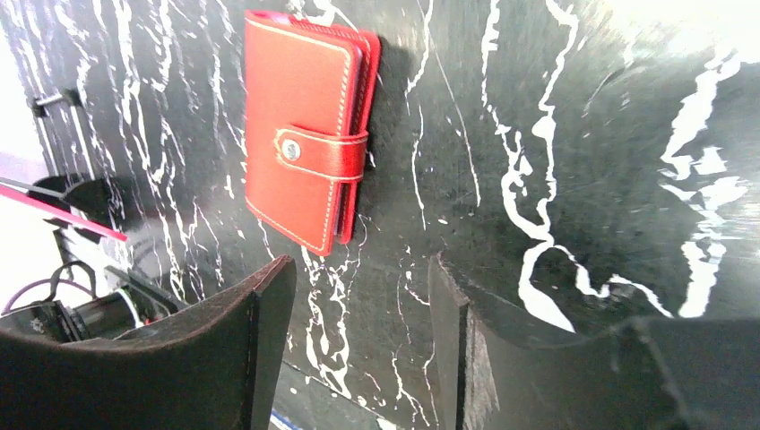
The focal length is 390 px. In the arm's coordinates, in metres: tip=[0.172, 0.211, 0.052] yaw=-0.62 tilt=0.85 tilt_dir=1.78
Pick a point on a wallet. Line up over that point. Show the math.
Wallet: at (312, 62)
Going straight down, the gripper lands at: (421, 233)
Offset right in the image ≈ -0.042 m
Offset up in the image ≈ 0.074 m
Image right, in the arm's axes = (cos(yaw), sin(yaw)) = (cos(-0.62), sin(-0.62)) = (0.814, -0.581)
Image up, in the arm's axes = (-sin(yaw), cos(yaw)) = (0.581, 0.814)
Move = offset right × image right + offset up × image up = -0.042 × (0.814, -0.581) + 0.074 × (0.581, 0.814) = (0.009, 0.085) m
Goal = tip + move = (0.172, 0.211) + (0.009, 0.085) = (0.181, 0.296) m
Distance to move = √(0.009² + 0.085²) = 0.085 m
Lined up before moving (within 0.02 m)? 0.085 ≥ 0.02, so no
